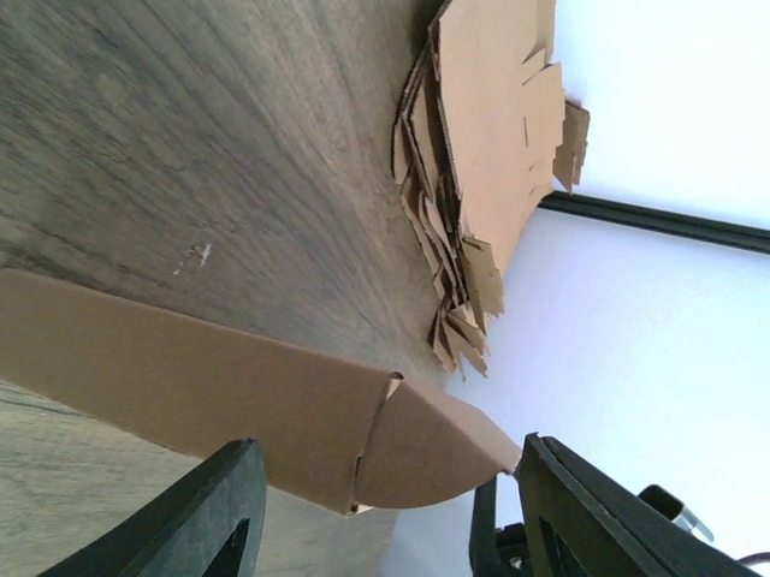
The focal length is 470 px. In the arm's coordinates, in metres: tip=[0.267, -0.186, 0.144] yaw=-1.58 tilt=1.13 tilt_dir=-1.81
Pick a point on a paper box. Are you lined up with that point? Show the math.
Paper box: pixel (351, 435)
Where the gripper would land if lowered straight down: (352, 447)
Gap right in the picture ≈ 0.001 m
Gap up in the picture ≈ 0.002 m
Picture right, in the arm's axes = (cos(yaw), sin(yaw)) = (cos(-1.58), sin(-1.58)) = (-0.009, -1.000)
Picture up, in the arm's axes = (-sin(yaw), cos(yaw)) = (1.000, -0.009)
Move = gap right × picture right + gap up × picture up = 0.001 × (-0.009, -1.000) + 0.002 × (1.000, -0.009) = (0.002, -0.001) m
Goal = tip + move = (0.267, -0.186) + (0.002, -0.001) = (0.269, -0.187) m
Length of the move = √(0.002² + (-0.001)²) = 0.002 m
Lined up (within 0.02 m)? 0.002 < 0.02, so yes
